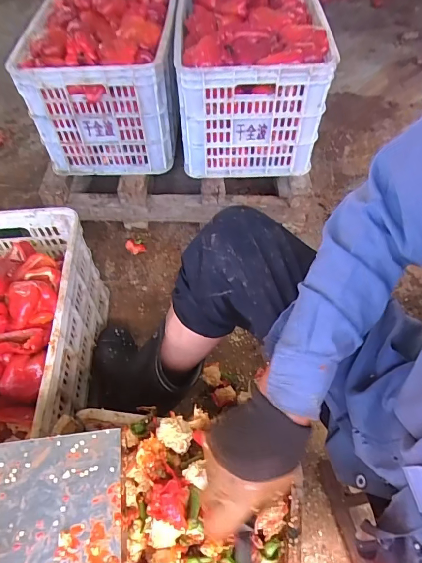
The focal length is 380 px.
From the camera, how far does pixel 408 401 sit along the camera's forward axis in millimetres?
339

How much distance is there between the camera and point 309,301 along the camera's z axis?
0.42 m

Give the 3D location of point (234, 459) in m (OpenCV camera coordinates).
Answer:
(0.023, 0.176, 0.368)

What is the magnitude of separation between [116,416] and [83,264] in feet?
1.33

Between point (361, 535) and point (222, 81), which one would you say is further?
point (222, 81)

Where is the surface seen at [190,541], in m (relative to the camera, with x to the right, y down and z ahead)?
(-0.026, 0.320, 0.452)

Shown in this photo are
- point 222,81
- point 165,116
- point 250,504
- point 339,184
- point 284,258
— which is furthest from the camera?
point 339,184

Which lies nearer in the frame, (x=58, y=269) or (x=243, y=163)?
(x=58, y=269)

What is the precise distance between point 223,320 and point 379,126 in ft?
4.03

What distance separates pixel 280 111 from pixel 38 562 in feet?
3.10

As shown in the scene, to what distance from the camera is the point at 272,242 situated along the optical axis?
558mm

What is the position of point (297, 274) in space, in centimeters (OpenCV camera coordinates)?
(12.2, -0.8, 54.0)

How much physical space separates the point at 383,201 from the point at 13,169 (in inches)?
52.00

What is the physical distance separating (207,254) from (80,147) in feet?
2.05

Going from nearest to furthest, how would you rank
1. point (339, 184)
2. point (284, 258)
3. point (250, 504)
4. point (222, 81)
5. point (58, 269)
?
1. point (250, 504)
2. point (284, 258)
3. point (58, 269)
4. point (222, 81)
5. point (339, 184)

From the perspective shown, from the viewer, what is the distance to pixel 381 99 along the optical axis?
61.81 inches

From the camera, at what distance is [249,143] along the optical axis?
0.99 m

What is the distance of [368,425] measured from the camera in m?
0.41

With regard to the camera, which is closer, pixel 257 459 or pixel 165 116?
pixel 257 459

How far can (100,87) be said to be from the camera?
2.909ft

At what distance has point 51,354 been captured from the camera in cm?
61.0

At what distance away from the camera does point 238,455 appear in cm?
37.0

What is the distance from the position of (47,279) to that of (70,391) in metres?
0.22
